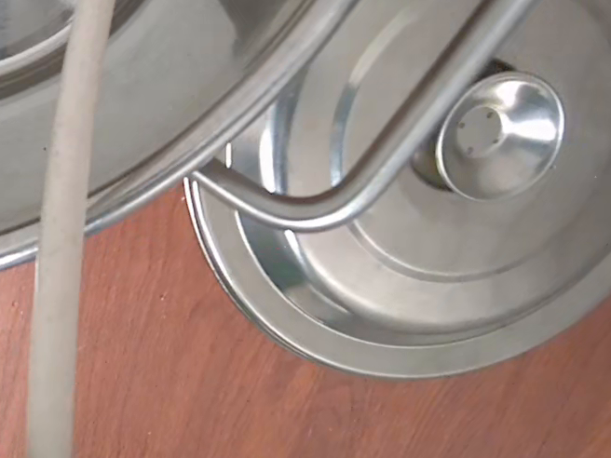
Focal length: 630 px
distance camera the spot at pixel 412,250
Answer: 36.1 centimeters
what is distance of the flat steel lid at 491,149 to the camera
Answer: 34.7 centimeters
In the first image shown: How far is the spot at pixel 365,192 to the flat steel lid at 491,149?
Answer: 21.8 centimeters
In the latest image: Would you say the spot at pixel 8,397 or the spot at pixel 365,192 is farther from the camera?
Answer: The spot at pixel 8,397
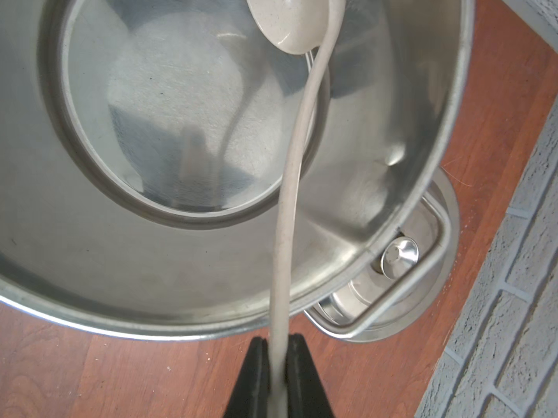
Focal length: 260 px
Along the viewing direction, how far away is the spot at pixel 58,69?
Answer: 21.6 centimeters
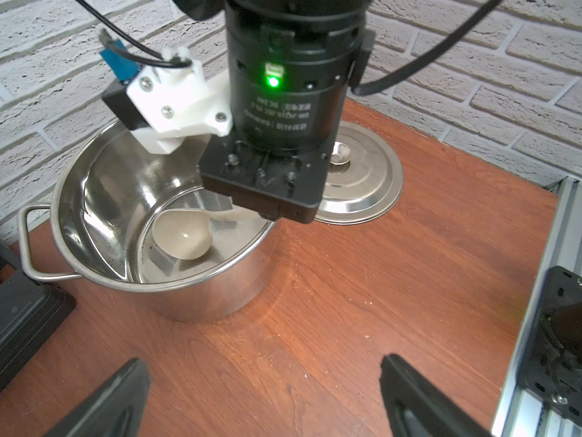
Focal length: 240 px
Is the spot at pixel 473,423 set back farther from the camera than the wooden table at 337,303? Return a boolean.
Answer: False
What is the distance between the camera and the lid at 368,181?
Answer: 47.5 centimeters
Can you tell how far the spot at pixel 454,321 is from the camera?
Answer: 37.4 centimeters
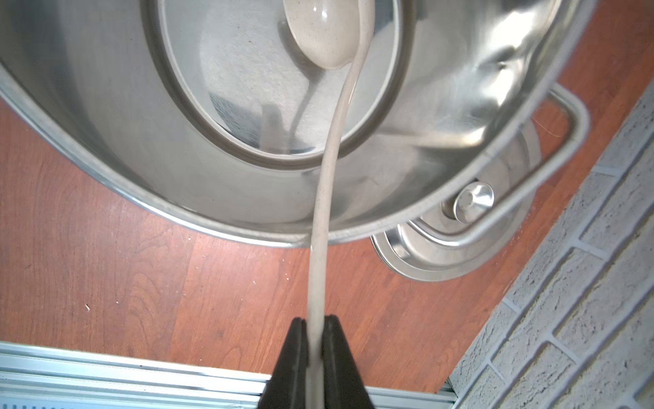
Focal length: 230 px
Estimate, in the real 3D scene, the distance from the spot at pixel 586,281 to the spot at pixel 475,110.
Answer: 42.3 centimeters
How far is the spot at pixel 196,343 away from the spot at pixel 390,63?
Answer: 43.2 centimeters
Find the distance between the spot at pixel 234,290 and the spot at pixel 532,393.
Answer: 51.2 centimeters
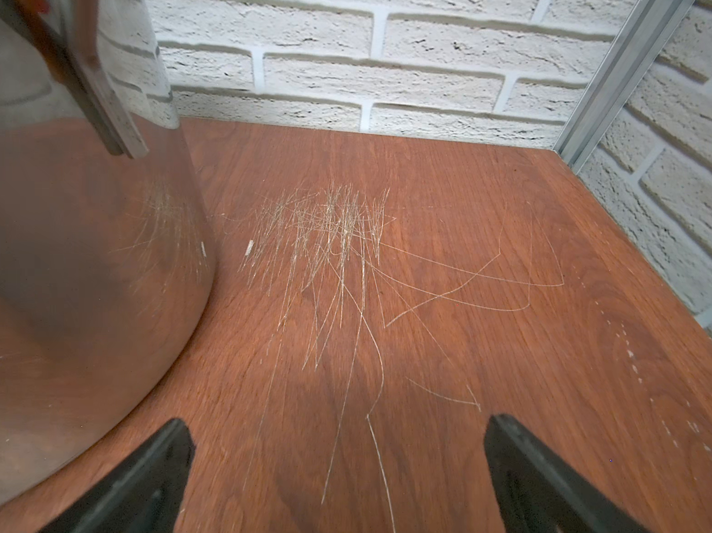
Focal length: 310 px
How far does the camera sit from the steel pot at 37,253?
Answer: 9.3 centimeters
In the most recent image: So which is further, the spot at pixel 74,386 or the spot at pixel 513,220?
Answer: The spot at pixel 513,220
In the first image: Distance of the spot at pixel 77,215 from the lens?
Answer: 8.8 centimeters
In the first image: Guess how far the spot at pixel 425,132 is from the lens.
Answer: 14.0 centimeters
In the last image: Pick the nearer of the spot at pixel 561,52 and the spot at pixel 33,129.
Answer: The spot at pixel 33,129
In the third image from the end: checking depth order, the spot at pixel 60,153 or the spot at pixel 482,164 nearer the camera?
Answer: The spot at pixel 60,153
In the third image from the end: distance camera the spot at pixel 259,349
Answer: 32.9 centimeters
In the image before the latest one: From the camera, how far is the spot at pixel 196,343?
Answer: 33.7 centimeters
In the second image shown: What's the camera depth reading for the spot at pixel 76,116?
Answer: 22.8 centimeters
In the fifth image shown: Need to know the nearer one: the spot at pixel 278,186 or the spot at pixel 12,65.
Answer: The spot at pixel 12,65
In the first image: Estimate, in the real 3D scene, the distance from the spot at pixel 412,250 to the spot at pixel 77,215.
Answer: 28.4 centimeters
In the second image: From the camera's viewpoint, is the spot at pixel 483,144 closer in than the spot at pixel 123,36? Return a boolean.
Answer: False
